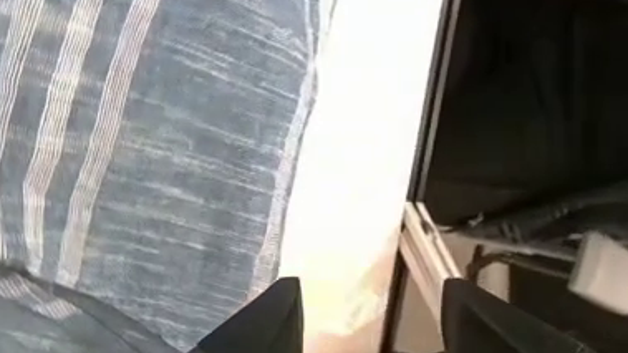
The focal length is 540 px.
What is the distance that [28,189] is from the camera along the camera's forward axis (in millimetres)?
196

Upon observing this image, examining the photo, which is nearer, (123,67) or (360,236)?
(123,67)

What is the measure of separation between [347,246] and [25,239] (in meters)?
0.18

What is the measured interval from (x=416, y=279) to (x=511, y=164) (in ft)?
1.97

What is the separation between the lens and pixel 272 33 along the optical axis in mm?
261

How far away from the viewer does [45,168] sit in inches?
7.84

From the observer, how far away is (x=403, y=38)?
0.32 metres

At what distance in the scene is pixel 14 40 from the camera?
0.19 metres

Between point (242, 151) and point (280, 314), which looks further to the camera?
point (242, 151)

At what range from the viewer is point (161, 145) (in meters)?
0.23

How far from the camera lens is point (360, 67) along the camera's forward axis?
0.30 meters

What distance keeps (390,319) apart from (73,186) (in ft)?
0.71

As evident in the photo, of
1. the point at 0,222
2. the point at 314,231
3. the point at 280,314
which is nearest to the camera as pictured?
the point at 280,314

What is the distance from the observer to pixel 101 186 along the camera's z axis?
215mm

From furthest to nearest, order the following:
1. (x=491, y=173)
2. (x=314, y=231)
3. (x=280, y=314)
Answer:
1. (x=491, y=173)
2. (x=314, y=231)
3. (x=280, y=314)

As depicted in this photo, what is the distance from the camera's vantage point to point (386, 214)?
34.0 centimetres

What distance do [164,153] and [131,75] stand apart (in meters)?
0.04

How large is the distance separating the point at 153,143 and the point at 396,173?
0.542 ft

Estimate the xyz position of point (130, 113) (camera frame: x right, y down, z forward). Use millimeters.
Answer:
(-74, -25, 218)

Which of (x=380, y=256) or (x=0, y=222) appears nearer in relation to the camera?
(x=0, y=222)

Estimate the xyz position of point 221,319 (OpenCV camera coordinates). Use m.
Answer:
(-0.045, 0.070, 0.260)

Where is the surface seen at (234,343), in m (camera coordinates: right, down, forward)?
(-0.011, 0.024, 0.074)
